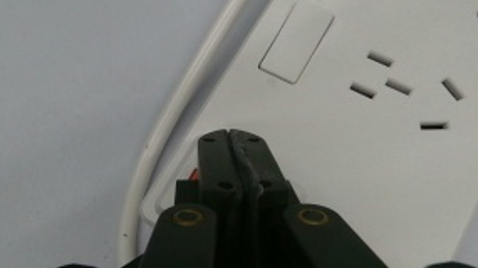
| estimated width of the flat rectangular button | 0.013 metres |
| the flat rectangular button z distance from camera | 0.123 metres |
